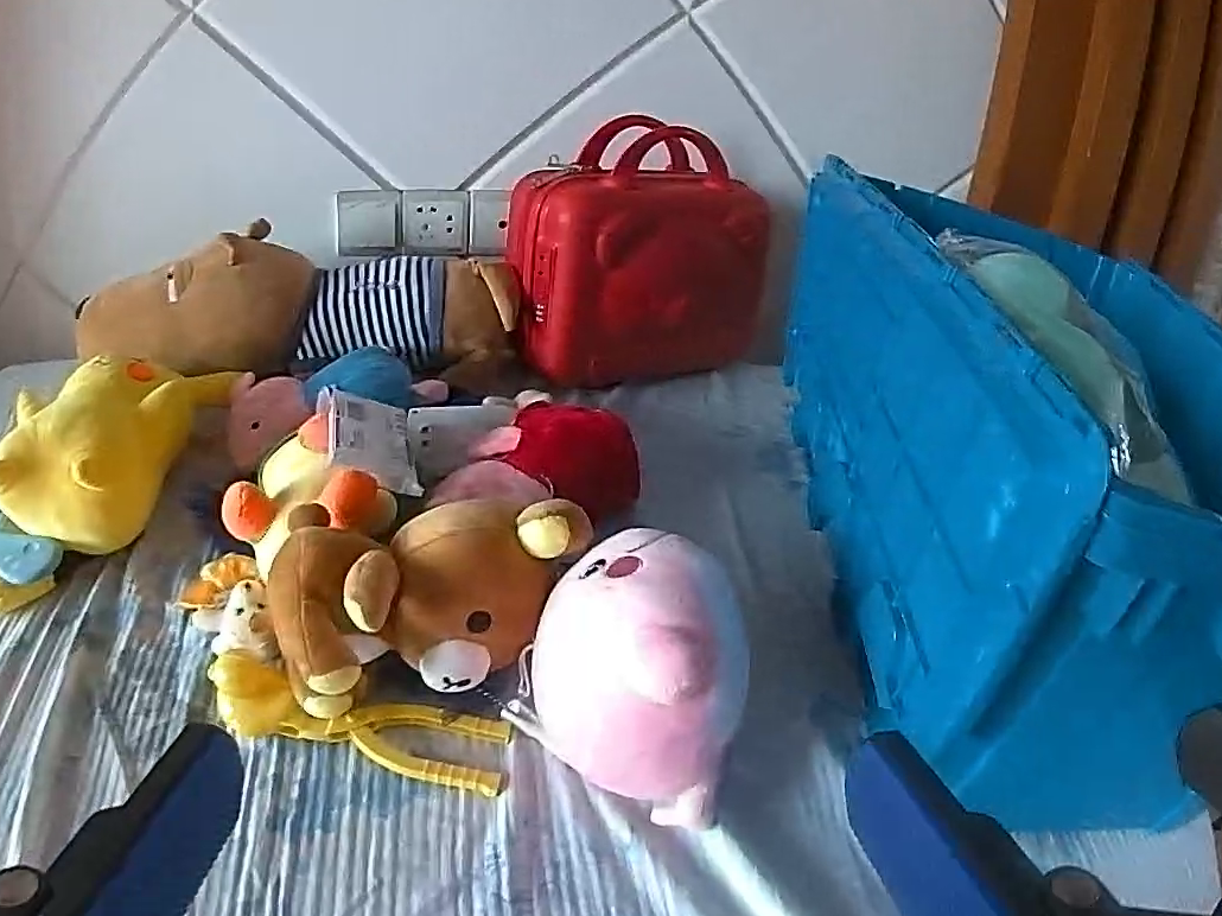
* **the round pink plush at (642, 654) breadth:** 12 cm
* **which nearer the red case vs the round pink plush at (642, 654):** the round pink plush
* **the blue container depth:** 23 cm
